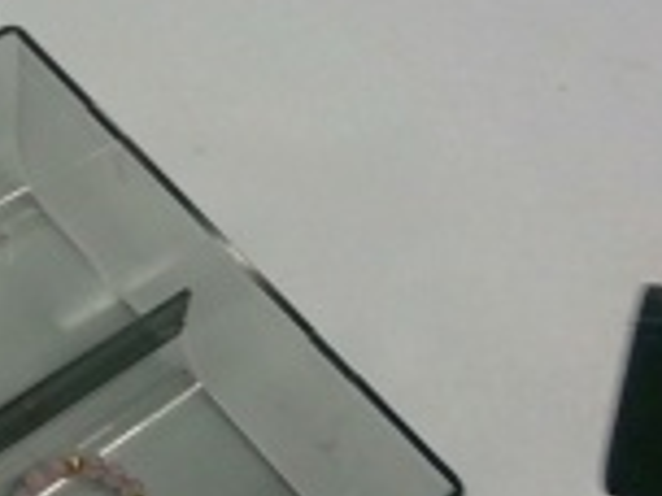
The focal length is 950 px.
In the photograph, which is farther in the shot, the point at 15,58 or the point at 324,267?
the point at 324,267

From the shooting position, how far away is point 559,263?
0.822ft

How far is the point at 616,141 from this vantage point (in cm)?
28.2

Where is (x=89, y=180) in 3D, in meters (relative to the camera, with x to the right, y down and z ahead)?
(-0.050, -0.014, 0.191)

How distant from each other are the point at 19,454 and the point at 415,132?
13.7 centimetres

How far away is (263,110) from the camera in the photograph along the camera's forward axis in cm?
25.2

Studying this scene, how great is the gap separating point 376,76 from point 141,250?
4.17 inches

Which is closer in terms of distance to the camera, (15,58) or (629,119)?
(15,58)

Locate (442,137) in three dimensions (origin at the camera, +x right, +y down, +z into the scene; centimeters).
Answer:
(2.8, -2.9, 26.4)

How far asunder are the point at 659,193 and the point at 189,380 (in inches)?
5.67

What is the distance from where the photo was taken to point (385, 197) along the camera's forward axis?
24.7 cm

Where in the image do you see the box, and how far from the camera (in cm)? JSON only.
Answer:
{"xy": [259, 345], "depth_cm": 17.5}

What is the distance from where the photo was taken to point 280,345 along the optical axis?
0.558ft

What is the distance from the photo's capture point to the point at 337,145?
0.252m

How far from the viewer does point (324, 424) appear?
0.567 ft

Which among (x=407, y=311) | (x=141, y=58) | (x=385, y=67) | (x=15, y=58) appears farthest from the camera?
(x=385, y=67)

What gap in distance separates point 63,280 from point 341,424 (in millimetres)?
76

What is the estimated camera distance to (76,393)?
18.8 centimetres
